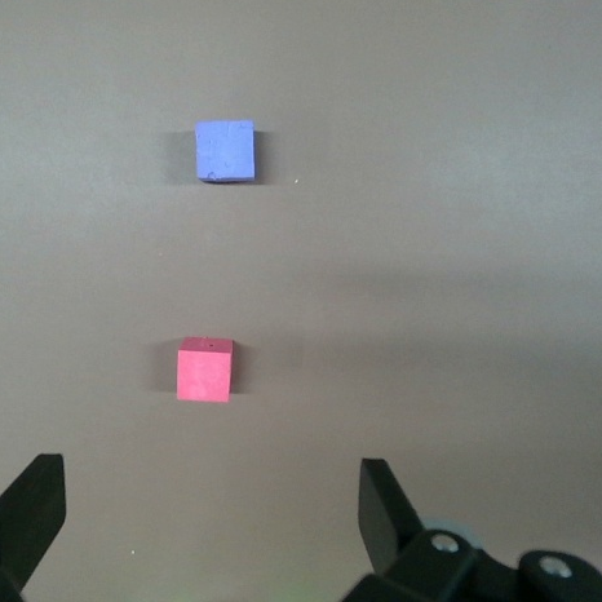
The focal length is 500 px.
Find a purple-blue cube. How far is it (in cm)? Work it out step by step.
Position in the image: (224, 140)
Endpoints: (224, 120), (224, 181)
Apparent size = 181 - 120 = 61 px
Physical size: about 6.3 cm
Depth = focal length * physical size / apparent size = 500 * 6.3 / 61 = 51.6 cm
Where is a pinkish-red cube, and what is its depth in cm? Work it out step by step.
Position in the image: (204, 357)
Endpoints: (201, 401), (206, 338)
Apparent size = sqrt((206 - 201)^2 + (401 - 338)^2) = 63 px
Physical size: about 7.5 cm
Depth = focal length * physical size / apparent size = 500 * 7.5 / 63 = 59.5 cm
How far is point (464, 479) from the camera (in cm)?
65.5
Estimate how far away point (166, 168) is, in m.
0.59
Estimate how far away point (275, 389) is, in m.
0.64
